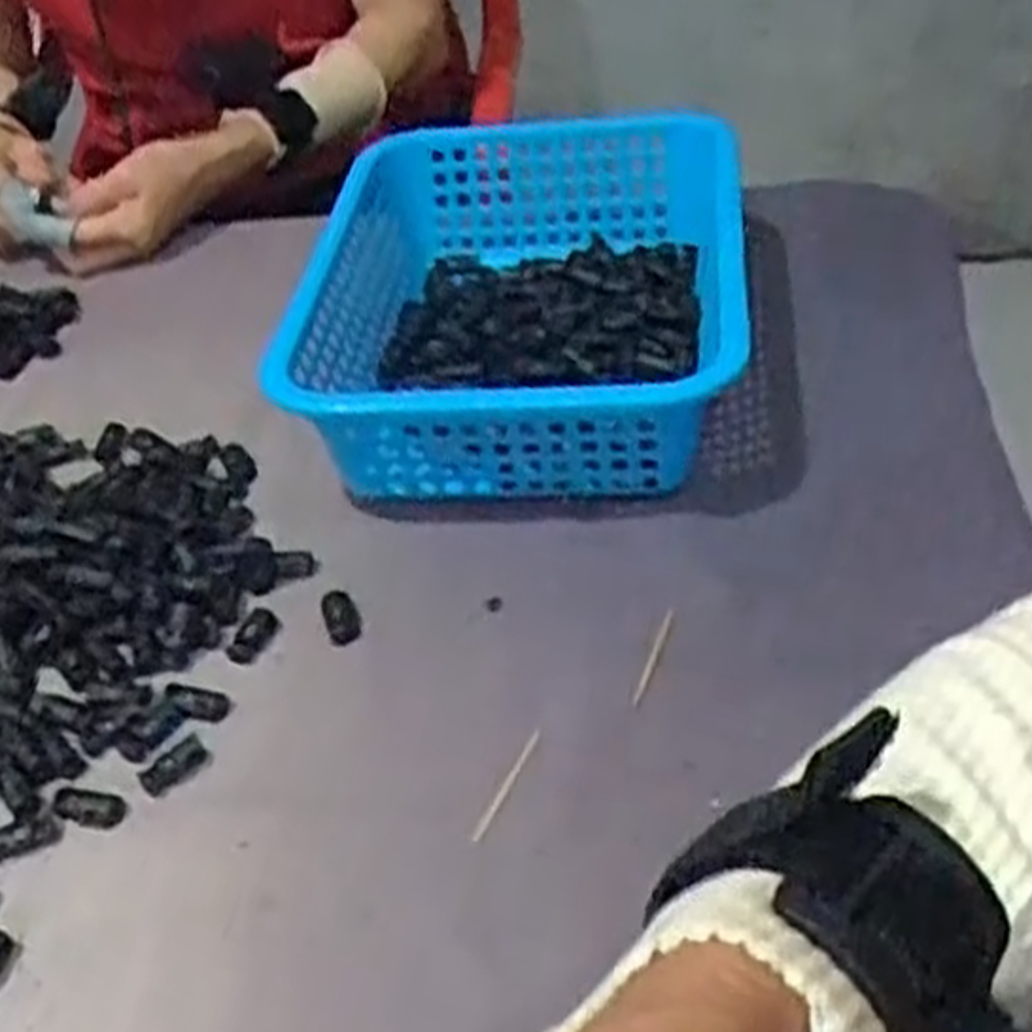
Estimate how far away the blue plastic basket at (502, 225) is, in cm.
73.7
